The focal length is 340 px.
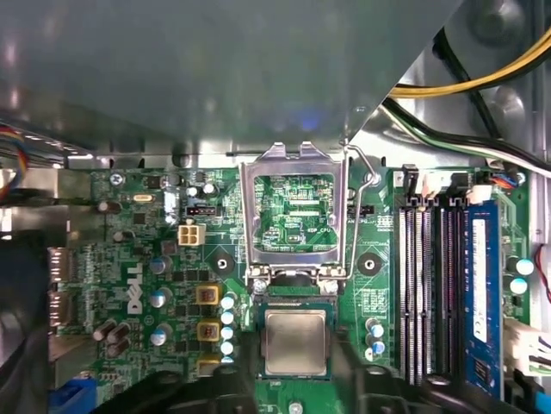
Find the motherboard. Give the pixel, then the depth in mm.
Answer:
[139,260], 178 mm

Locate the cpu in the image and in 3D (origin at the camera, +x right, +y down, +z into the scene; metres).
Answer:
[294, 342], at (0.009, 0.065, 0.168)

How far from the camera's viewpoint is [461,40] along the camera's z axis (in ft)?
0.602

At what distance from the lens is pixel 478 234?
0.152 meters

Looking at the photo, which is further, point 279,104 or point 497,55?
point 497,55

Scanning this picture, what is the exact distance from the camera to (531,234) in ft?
0.584

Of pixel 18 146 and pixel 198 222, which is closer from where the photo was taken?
pixel 18 146

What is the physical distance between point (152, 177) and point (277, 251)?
0.249 feet

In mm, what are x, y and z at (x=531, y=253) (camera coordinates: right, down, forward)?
(135, 22, 177)

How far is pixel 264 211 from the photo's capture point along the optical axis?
17.5 cm

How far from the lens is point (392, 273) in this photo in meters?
0.172

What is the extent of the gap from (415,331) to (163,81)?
0.159 meters

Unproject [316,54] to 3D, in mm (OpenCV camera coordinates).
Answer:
(8, -33, 71)

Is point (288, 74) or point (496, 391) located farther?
point (496, 391)

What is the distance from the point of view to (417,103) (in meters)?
0.183

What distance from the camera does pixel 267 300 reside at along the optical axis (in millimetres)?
171

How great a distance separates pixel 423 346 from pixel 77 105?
18.0cm

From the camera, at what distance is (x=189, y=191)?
0.544 ft

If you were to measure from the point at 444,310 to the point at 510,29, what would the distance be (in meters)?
0.155

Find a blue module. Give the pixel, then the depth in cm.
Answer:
(479, 276), 15.0 cm
